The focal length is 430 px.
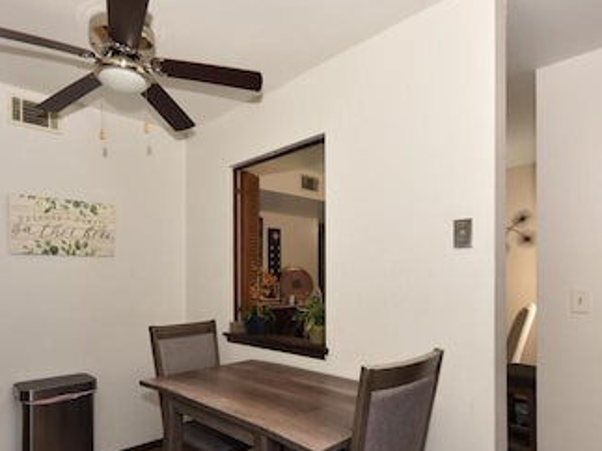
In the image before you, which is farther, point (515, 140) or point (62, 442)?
point (515, 140)

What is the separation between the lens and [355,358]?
2192mm

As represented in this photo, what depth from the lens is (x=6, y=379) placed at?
8.42 feet

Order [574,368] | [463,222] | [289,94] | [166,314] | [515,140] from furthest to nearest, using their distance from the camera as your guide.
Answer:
[515,140] > [166,314] > [289,94] > [574,368] > [463,222]

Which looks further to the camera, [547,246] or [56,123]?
[56,123]

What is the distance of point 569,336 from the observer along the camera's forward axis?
2.34 m

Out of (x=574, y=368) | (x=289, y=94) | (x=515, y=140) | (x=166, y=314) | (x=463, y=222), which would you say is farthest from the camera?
(x=515, y=140)

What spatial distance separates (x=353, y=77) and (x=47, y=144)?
2.03m

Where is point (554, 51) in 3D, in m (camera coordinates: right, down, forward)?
(1.36, -0.91, 2.46)

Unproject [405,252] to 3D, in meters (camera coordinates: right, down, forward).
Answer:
(0.49, 0.14, 2.02)

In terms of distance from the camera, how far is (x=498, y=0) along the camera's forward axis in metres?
1.87

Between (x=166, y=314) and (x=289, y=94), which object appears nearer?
(x=289, y=94)

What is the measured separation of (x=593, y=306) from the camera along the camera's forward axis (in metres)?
2.29

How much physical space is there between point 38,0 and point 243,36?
2.99 ft

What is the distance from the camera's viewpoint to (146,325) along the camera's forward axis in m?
3.24

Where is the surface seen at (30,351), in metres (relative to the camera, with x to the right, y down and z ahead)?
(-1.75, 0.83, 2.68)

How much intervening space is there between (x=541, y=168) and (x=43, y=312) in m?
3.22

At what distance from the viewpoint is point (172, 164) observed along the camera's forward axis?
3536mm

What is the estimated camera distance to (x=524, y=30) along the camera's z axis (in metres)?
2.27

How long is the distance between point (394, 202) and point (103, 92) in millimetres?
2024

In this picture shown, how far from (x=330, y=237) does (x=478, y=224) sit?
2.76ft

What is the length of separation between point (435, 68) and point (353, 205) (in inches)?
28.6

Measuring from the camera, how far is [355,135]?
232 cm
